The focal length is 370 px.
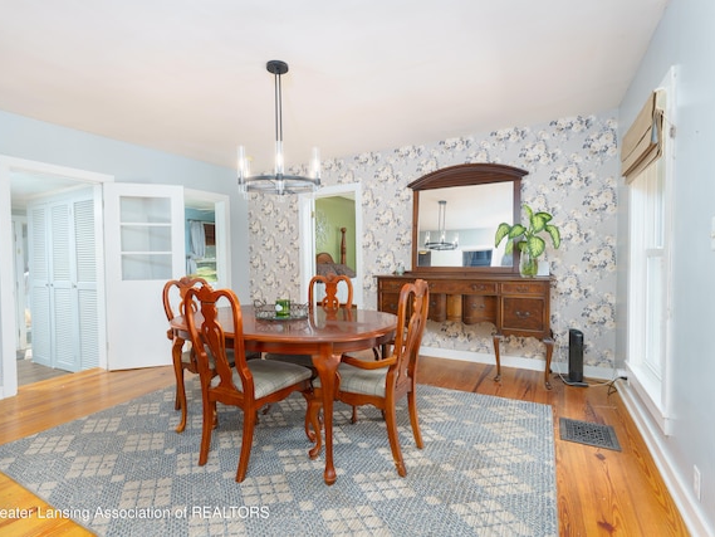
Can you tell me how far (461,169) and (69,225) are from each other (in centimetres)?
441

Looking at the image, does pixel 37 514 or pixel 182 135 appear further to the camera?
pixel 182 135

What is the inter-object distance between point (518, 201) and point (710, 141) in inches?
84.3

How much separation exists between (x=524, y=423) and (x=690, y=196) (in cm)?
155

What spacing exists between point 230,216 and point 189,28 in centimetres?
311

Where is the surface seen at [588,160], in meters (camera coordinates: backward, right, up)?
(-3.25, 1.98, 0.93)

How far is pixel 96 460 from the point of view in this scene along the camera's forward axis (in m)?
1.91

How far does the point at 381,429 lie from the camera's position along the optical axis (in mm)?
2274

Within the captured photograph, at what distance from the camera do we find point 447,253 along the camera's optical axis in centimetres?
379

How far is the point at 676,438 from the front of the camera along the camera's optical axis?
170 cm

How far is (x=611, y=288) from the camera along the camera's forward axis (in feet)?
10.5

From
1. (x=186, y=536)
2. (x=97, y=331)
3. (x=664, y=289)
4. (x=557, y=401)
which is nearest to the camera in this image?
(x=186, y=536)

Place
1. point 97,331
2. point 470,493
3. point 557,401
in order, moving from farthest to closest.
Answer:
point 97,331 → point 557,401 → point 470,493

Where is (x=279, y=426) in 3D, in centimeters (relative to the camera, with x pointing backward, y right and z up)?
(-231, -49, -99)

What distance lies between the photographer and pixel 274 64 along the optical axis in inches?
88.4

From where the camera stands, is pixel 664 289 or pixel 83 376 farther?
pixel 83 376

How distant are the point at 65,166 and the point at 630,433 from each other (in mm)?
4789

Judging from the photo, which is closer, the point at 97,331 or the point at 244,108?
the point at 244,108

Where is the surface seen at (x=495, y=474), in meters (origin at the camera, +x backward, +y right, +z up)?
(-1.83, 0.67, -1.00)

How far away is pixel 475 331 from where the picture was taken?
3775mm

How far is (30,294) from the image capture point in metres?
4.77

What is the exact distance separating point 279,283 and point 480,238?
264 centimetres

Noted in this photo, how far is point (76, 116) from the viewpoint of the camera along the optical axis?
299cm
